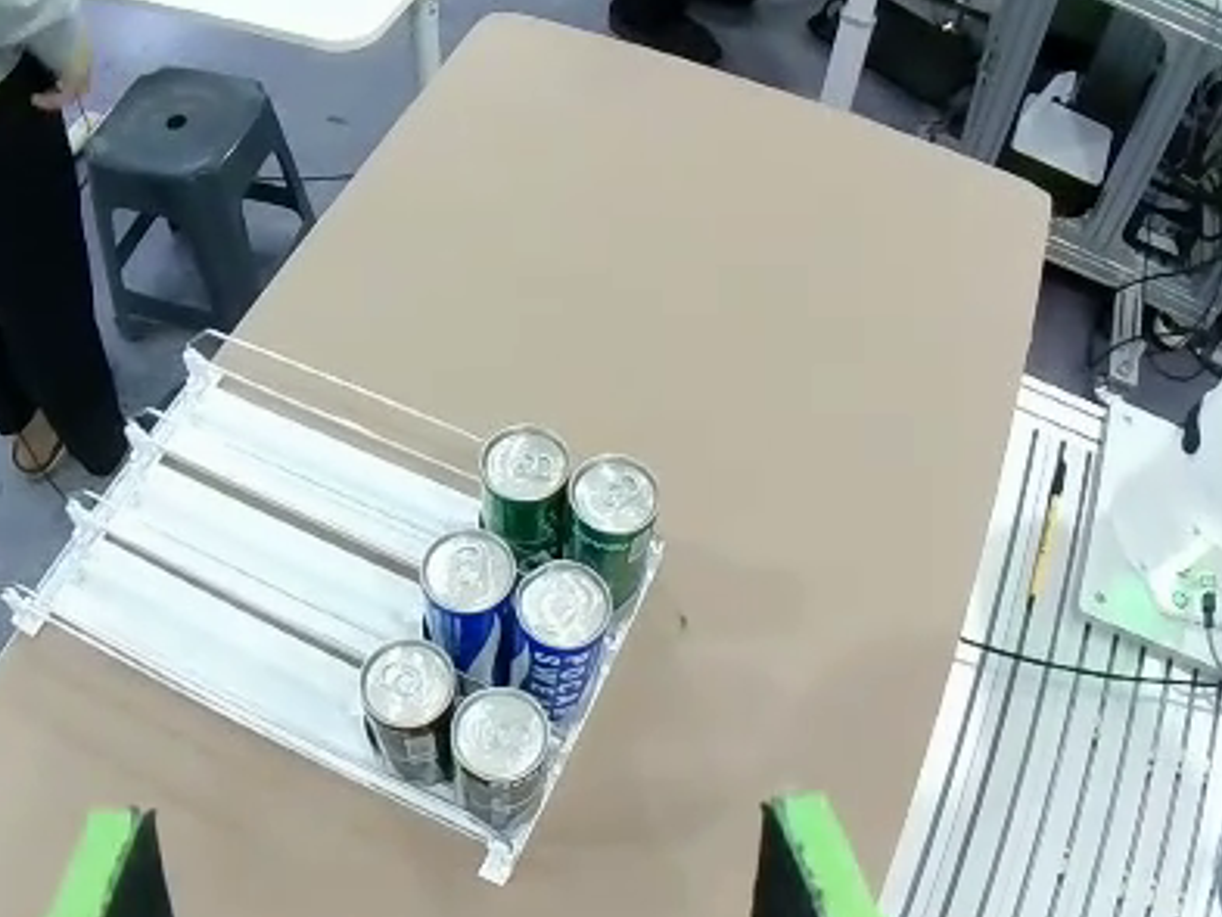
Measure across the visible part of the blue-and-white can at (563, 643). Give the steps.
Actual size ≈ 4.5 cm
Edge pixels: (517, 643), (601, 643)
Size in the image = 601 - 517 = 84 px
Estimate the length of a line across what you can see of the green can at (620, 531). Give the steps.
Actual size ≈ 4.3 cm
Edge pixels: (573, 531), (651, 531)
Size in the image = 651 - 573 = 78 px
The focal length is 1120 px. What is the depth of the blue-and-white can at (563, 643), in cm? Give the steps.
Distance from the camera = focal length · actual size / size in the image = 1120 · 4.5 / 84 = 60.0 cm
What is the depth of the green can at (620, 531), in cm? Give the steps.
Distance from the camera = focal length · actual size / size in the image = 1120 · 4.3 / 78 = 61.7 cm
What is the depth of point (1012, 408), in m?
0.828
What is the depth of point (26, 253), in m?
1.274
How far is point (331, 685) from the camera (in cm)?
71.1
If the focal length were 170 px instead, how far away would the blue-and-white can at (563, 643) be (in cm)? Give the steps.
Distance from the camera = focal length · actual size / size in the image = 170 · 4.5 / 84 = 9.1 cm
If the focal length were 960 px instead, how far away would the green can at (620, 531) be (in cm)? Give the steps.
Distance from the camera = focal length · actual size / size in the image = 960 · 4.3 / 78 = 52.9 cm
